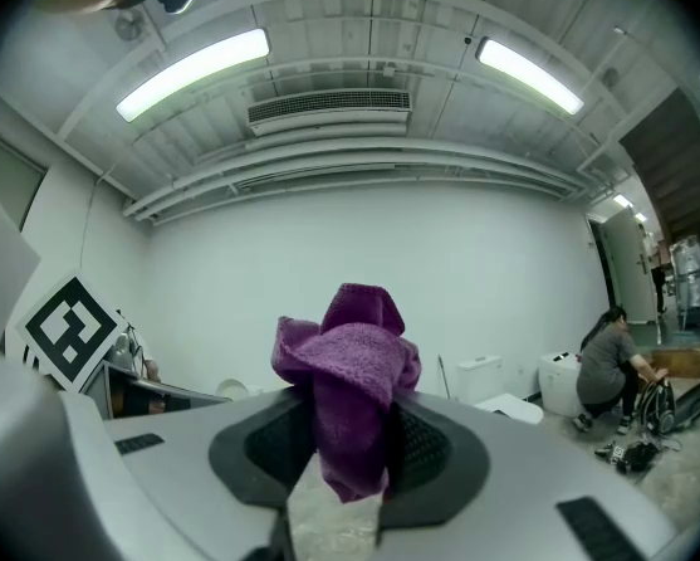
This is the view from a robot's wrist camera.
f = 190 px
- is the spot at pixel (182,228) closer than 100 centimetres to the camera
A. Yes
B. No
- B
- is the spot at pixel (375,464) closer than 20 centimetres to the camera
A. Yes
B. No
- A
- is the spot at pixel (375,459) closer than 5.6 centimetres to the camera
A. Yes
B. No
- B
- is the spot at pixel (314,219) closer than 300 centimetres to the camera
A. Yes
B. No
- A
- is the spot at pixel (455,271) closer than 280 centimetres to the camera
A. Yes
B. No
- A
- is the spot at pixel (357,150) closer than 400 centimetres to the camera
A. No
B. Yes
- B
